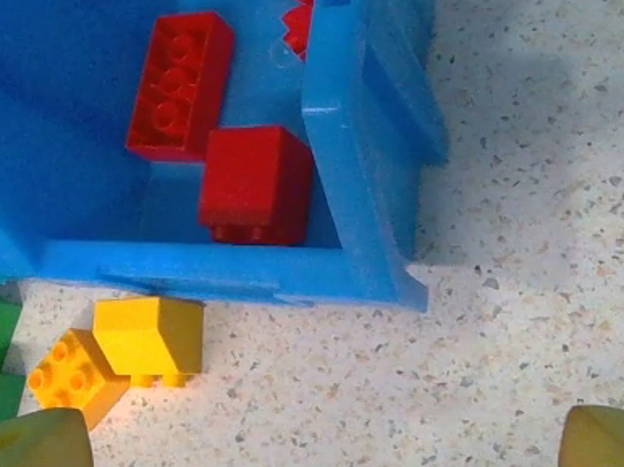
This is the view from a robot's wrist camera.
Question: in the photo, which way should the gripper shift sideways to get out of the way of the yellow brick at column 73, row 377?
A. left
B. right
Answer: B. right

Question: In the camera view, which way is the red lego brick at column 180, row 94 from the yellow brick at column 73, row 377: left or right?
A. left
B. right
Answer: B. right

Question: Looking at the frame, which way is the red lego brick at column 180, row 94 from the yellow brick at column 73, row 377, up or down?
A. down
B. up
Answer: B. up

